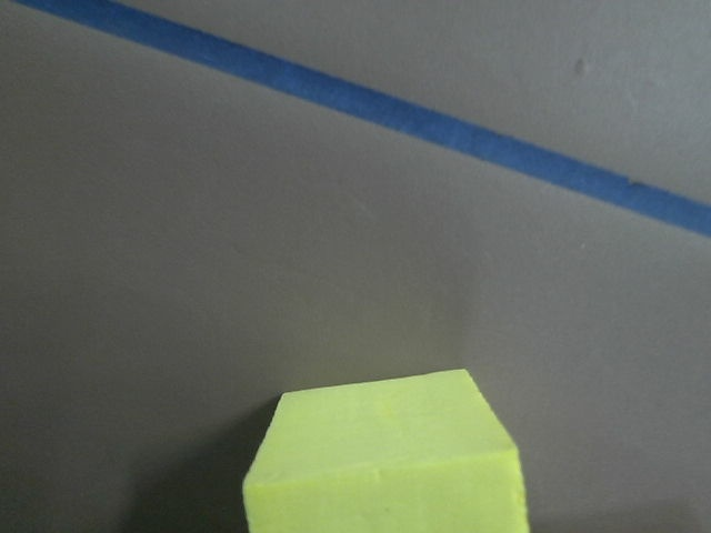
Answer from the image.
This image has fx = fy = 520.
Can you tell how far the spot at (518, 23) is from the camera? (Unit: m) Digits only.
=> 0.163
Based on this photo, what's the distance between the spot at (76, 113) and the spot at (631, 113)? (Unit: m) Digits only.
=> 0.179
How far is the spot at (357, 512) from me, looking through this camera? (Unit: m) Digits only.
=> 0.115
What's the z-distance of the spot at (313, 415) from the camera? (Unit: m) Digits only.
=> 0.150
